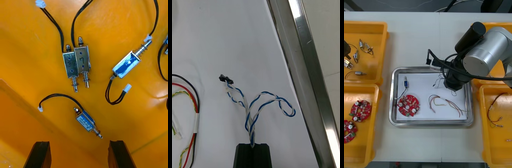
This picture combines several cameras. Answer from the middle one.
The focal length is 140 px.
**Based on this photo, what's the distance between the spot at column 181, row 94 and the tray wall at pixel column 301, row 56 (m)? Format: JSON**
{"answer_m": 0.137}

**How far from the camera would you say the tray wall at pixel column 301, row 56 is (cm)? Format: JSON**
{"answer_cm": 12.4}

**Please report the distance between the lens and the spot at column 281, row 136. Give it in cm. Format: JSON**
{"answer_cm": 16.1}

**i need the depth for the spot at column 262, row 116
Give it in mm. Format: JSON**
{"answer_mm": 159}

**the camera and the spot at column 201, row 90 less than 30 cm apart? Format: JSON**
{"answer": true}

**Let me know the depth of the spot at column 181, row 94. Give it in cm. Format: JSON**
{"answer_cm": 15.7}

